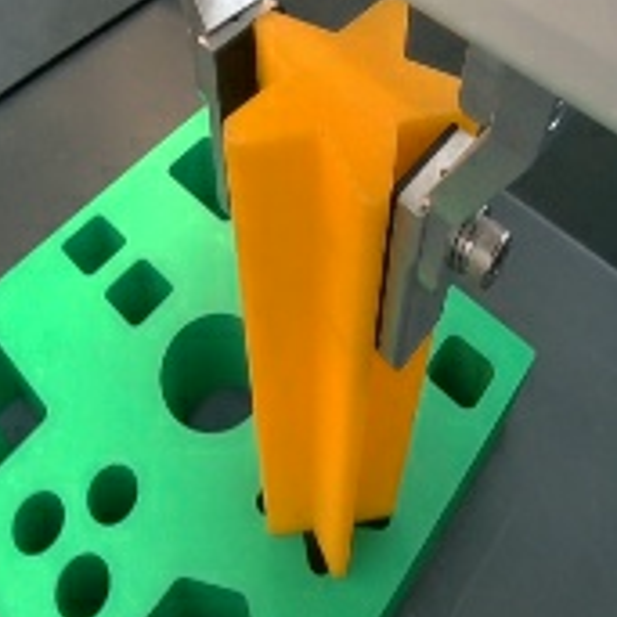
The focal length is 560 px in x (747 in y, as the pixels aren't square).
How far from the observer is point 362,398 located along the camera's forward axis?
15.1cm

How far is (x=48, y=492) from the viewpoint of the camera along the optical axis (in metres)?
0.238

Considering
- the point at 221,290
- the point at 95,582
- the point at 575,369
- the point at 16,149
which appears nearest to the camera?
the point at 95,582

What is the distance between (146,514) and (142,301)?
11.2 cm

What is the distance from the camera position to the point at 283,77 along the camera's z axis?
0.130 m

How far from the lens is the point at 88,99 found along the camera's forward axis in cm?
45.4

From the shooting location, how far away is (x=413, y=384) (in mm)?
168

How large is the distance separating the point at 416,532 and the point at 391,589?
0.022 metres

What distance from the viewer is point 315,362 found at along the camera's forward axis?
15.8cm

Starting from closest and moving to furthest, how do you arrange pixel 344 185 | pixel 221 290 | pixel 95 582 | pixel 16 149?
pixel 344 185 → pixel 95 582 → pixel 221 290 → pixel 16 149

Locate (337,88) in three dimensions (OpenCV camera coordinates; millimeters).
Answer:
(6, -35, 123)

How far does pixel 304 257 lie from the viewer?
0.443 feet

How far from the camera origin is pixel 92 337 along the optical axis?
279mm

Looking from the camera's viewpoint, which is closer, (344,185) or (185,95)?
(344,185)

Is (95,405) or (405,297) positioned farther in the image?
(95,405)

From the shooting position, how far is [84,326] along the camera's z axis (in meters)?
0.282

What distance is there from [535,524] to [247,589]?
0.516 ft

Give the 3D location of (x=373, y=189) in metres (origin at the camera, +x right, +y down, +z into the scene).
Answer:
(0.012, -0.017, 0.108)

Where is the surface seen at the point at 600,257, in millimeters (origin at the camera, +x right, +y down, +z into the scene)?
(192, -25, 377)

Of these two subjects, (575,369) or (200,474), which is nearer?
(200,474)

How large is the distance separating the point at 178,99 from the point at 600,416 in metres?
0.347

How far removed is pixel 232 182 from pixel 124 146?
33.8 centimetres

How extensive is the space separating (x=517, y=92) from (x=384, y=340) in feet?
0.176
